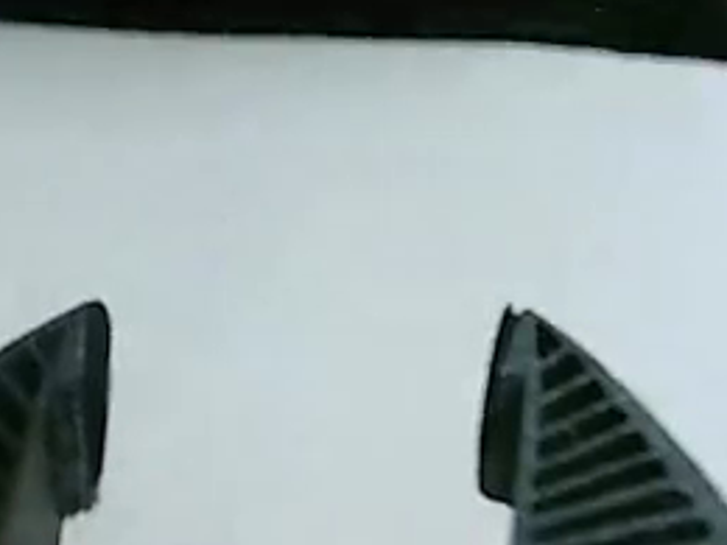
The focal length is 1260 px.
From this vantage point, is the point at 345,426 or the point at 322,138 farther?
the point at 322,138

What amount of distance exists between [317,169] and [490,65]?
0.258 feet

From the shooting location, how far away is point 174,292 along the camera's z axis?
340 millimetres

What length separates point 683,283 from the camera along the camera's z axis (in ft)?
1.152

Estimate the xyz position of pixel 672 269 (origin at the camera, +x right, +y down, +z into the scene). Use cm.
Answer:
(8.3, -0.1, 35.5)

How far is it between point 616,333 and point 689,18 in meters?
0.283

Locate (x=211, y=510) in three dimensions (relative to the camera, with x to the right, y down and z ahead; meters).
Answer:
(-0.035, 0.055, 0.292)

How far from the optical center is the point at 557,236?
36.3 cm

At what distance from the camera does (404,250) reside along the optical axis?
356 millimetres

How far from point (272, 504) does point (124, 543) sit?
35mm

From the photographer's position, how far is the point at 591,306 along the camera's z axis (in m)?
0.344

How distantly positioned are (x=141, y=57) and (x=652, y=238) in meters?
0.176

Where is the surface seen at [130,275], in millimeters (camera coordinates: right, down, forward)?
(-64, 1, 345)

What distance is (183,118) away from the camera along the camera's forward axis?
39.5cm

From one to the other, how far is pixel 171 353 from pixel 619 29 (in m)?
0.332

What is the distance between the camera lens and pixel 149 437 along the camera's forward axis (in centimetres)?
30.6

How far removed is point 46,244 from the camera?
13.92 inches

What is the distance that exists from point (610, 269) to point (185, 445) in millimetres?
128

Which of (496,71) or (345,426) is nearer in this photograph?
(345,426)

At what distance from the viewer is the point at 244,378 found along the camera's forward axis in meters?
0.319
